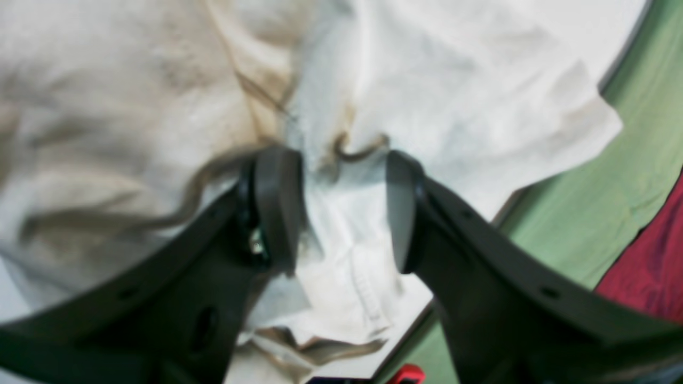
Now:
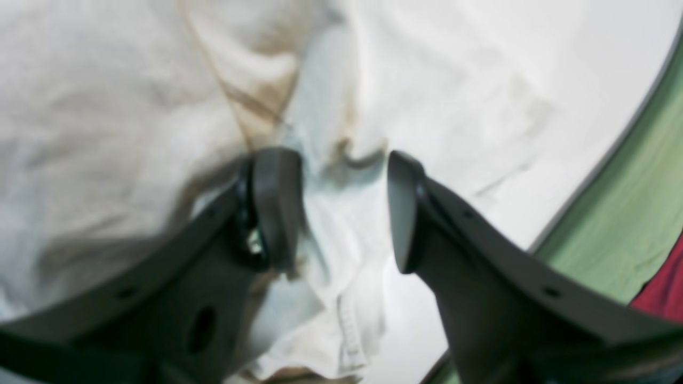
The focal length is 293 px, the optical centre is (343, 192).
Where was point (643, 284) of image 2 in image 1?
[639, 229]
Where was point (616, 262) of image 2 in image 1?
[611, 202]
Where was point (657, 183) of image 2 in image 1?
[657, 112]
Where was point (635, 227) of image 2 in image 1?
[632, 163]
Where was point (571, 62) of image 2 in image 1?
out of view
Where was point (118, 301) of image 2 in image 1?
on the gripper
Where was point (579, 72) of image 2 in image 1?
out of view
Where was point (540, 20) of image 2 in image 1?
out of view
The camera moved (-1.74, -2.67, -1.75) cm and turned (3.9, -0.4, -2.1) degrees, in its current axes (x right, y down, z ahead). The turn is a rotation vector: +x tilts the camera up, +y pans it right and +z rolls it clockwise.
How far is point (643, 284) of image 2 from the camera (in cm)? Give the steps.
Same point in image 1: (639, 229)
Lens distortion: small
Corrected for the turn = (639, 229) rotated by (-3.9, 0.4, 2.1) degrees = (645, 261)
Parallax in y = 261 - 284 = -23 px
Pixels from centre = 261 - 192 = 69 px
Depth = (focal length × move down - pixels from centre × move ahead) / parallax = (293 × (-2.67) - 69 × (-1.75)) / (-23) = (-782.31 - (-120.75)) / (-23) = -661.56 / (-23) = 28.8 cm
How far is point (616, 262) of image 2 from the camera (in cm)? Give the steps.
Same point in image 1: (611, 202)
Lens distortion: small
Corrected for the turn = (611, 202) rotated by (-3.9, 0.4, 2.1) degrees = (615, 232)
Parallax in y = 232 - 262 = -30 px
Pixels from centre = 232 - 192 = 40 px
Depth = (focal length × move down - pixels from centre × move ahead) / parallax = (293 × (-2.67) - 40 × (-1.75)) / (-30) = (-782.31 - (-70)) / (-30) = -712.31 / (-30) = 23.7 cm
